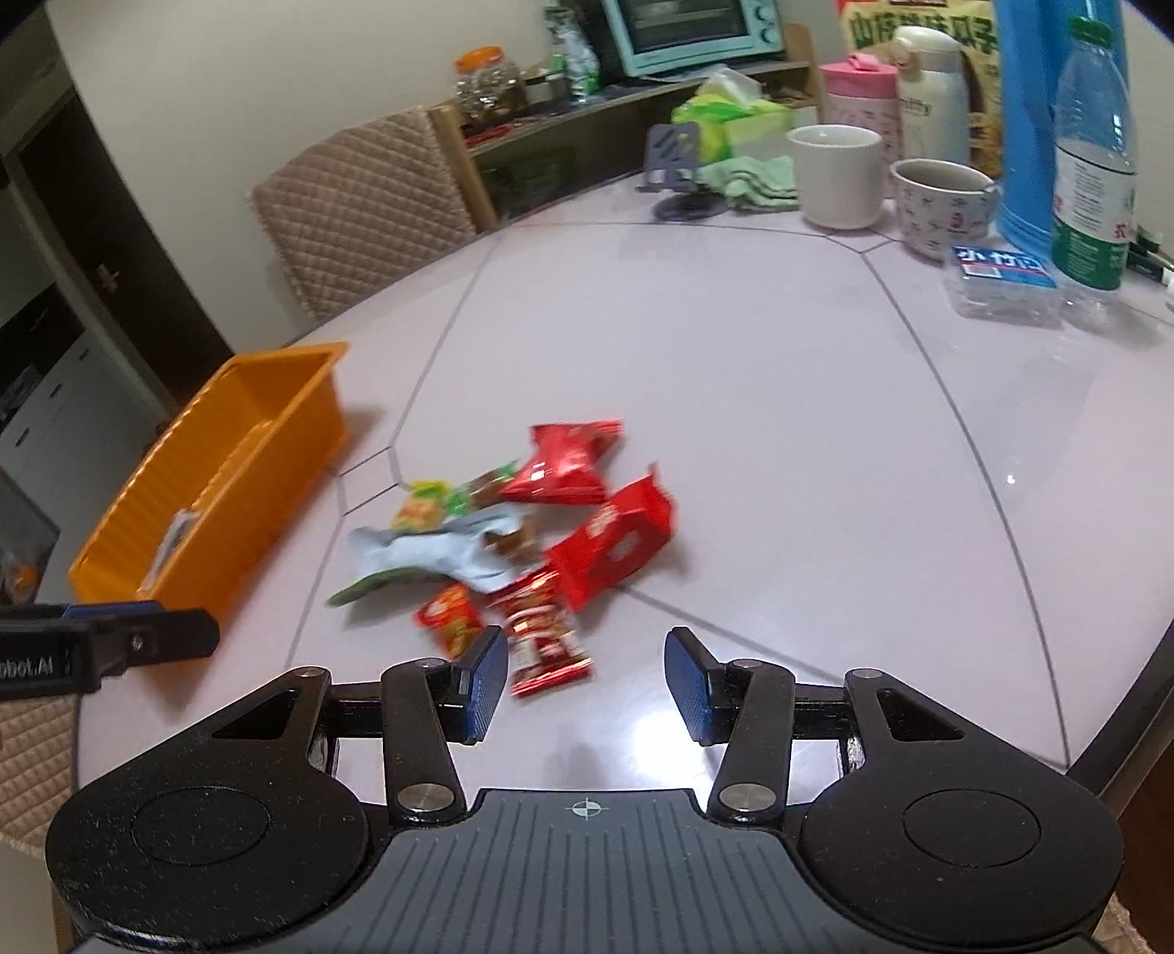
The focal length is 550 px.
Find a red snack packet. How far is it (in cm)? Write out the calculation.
Position in the image: (629, 528)
Opposite edges: (560, 577), (671, 500)
Size in the image = √((671 − 560)² + (577 − 500)²) = 135 px
Physical size ≈ 6.2 cm
Depth = focal length × physical size / size in the image = 550 × 6.2 / 135 = 25.3 cm
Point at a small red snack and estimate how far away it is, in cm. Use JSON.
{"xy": [450, 614], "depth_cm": 24.0}
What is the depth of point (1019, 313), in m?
0.271
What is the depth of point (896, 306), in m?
0.320
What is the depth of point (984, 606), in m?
0.185
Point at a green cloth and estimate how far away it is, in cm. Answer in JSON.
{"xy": [752, 183], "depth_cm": 44.5}
